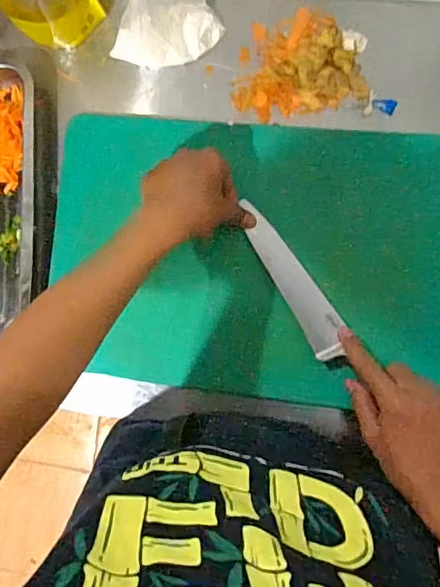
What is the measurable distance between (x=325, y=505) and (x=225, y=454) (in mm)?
77

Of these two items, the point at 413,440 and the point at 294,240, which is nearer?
the point at 413,440

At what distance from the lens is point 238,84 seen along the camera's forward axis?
1.900 ft

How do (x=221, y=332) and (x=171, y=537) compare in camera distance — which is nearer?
(x=171, y=537)

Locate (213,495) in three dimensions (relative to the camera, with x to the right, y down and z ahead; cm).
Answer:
(-0.6, 13.2, 35.9)

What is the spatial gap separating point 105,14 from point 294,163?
283 millimetres

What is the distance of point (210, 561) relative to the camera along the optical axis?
0.989 ft

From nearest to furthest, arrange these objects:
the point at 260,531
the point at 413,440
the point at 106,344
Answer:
the point at 260,531 → the point at 413,440 → the point at 106,344

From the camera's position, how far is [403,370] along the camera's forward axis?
0.532 metres

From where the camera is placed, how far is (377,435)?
1.690 ft

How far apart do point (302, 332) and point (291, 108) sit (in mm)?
245

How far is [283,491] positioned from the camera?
38.8 centimetres

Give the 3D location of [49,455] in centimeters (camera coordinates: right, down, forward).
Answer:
(-44.9, 42.0, 137.3)

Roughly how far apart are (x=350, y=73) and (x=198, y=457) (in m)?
0.433

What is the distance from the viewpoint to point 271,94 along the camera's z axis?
0.582m

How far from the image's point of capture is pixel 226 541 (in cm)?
31.6

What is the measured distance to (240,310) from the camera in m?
0.588

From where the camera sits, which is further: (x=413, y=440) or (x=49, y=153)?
(x=49, y=153)

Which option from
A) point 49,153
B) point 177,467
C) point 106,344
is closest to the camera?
point 177,467

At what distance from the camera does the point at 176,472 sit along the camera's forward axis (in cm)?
37.7

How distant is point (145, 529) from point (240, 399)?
0.265 m

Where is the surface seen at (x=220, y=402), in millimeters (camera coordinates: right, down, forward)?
(-1, 115, 576)

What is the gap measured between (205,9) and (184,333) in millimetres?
366
